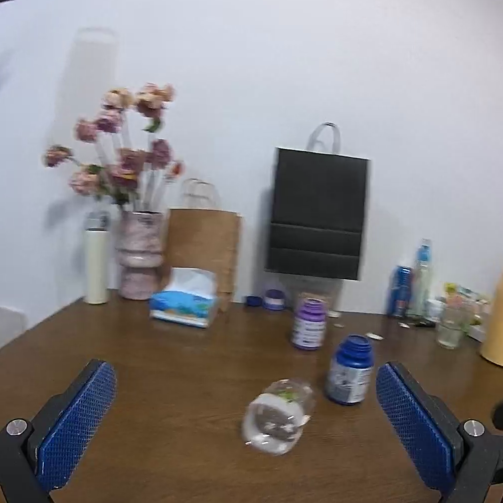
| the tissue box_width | 13 centimetres. |
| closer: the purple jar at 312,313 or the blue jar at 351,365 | The blue jar. |
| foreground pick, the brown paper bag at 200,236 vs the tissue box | The tissue box. |
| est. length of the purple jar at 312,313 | 11 centimetres. |
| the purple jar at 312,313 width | 7 centimetres. |
